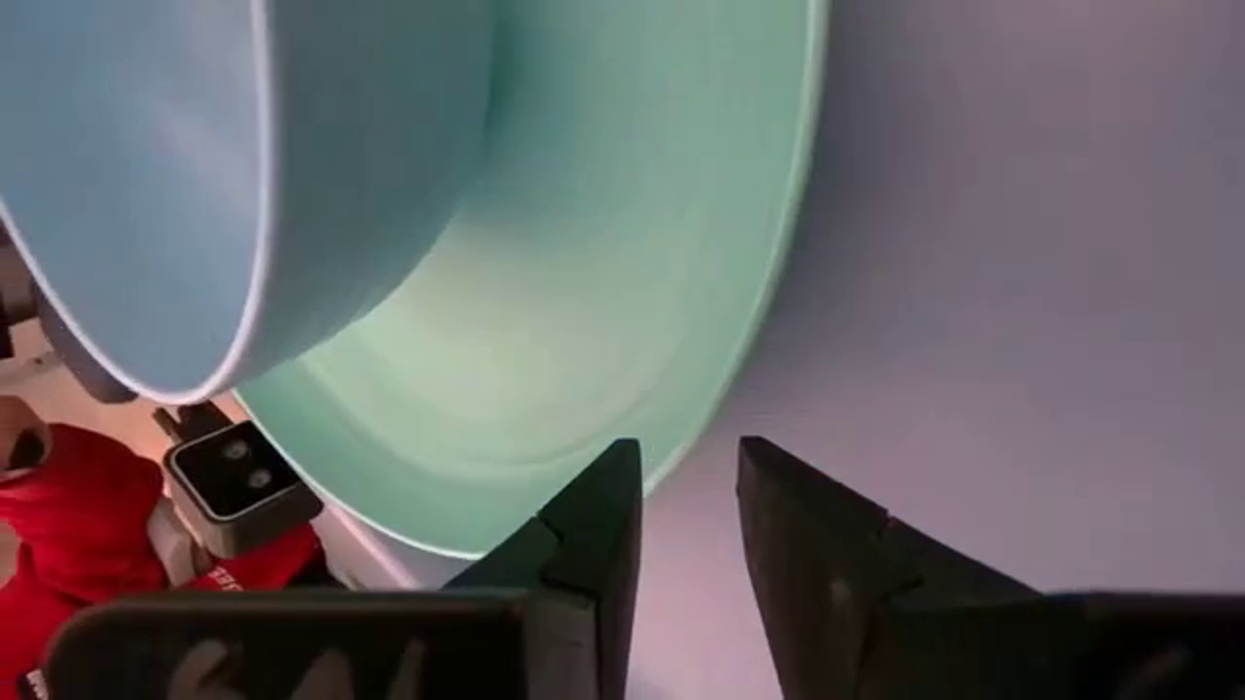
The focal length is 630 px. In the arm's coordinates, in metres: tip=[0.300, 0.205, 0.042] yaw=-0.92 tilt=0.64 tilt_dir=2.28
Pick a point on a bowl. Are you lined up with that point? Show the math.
Bowl: at (240, 137)
Where the gripper would land if lowered straight down: (789, 374)
Offset right in the image ≈ -0.138 m
Offset up in the image ≈ 0.048 m
Image right, in the arm's axes = (cos(yaw), sin(yaw)) = (cos(-0.92), sin(-0.92)) = (0.606, -0.796)
Image up, in the arm's axes = (-sin(yaw), cos(yaw)) = (0.796, 0.606)
Move = offset right × image right + offset up × image up = -0.138 × (0.606, -0.796) + 0.048 × (0.796, 0.606) = (-0.045, 0.139) m
Target = tip + move = (0.300, 0.205) + (-0.045, 0.139) = (0.255, 0.344) m
Length of the move = √((-0.045)² + 0.139²) = 0.146 m
Lined up (within 0.02 m)? 0.146 ≥ 0.02, so no
